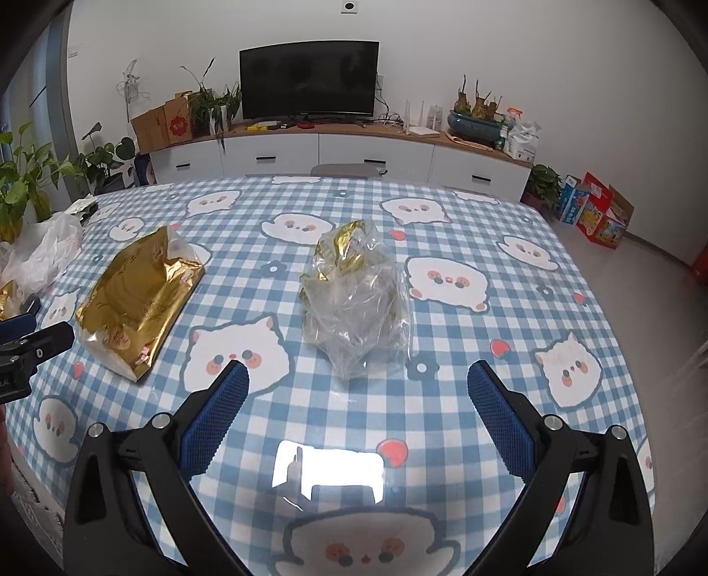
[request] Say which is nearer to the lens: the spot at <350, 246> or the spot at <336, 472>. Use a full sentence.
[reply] Checking the spot at <350, 246> against the spot at <336, 472>, the one with less depth is the spot at <336, 472>.
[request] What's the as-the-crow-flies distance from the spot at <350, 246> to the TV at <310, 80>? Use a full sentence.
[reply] The spot at <350, 246> and the TV at <310, 80> sit about 134.5cm from each other.
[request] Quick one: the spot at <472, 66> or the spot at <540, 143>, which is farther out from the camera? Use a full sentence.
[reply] When the spot at <540, 143> and the spot at <472, 66> are compared by camera distance, the farther is the spot at <540, 143>.
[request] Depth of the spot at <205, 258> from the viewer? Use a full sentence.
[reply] In this image, the depth of the spot at <205, 258> is roughly 30.0cm.
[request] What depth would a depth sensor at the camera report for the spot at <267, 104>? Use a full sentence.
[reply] In camera coordinates, the spot at <267, 104> has a depth of 115.6cm.
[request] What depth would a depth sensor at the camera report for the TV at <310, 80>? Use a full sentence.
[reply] Looking through the camera, the TV at <310, 80> is about 106.9cm away.
